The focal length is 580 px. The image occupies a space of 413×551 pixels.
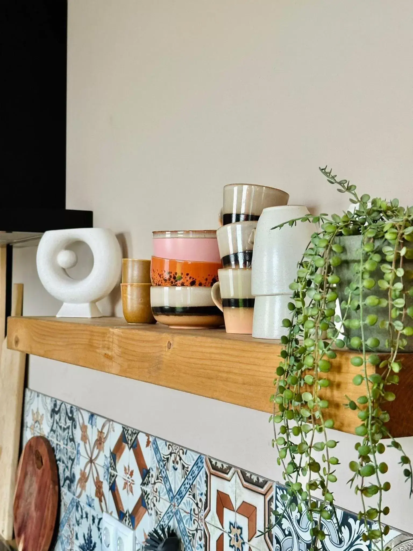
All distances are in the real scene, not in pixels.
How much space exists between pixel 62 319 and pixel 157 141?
444 millimetres

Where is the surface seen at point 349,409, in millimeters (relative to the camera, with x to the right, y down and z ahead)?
(133, 124, 536)

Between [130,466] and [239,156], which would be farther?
[130,466]

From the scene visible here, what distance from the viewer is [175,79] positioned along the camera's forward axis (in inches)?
48.9

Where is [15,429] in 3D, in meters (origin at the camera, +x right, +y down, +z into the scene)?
(-0.66, 0.53, 2.00)

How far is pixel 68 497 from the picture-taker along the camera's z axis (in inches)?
67.4

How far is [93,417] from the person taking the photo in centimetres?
157

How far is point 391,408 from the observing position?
0.53 meters

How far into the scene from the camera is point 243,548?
108 cm

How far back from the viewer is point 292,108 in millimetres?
931

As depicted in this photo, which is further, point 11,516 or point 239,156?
point 11,516

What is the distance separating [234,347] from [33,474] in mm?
1416

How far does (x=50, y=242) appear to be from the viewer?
1.35 m

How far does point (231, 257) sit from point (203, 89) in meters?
0.48

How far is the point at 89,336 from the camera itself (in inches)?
39.8

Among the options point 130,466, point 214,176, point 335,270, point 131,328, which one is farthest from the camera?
point 130,466

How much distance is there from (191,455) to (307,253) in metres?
0.74

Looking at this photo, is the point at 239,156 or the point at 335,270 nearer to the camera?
the point at 335,270

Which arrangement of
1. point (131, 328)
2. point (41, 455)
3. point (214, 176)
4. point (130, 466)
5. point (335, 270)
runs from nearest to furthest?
1. point (335, 270)
2. point (131, 328)
3. point (214, 176)
4. point (130, 466)
5. point (41, 455)

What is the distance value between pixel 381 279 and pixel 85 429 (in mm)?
1261

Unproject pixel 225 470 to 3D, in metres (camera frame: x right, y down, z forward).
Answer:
(0.04, 0.37, 1.11)

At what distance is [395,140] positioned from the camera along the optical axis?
2.50ft

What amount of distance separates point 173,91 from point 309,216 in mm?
725
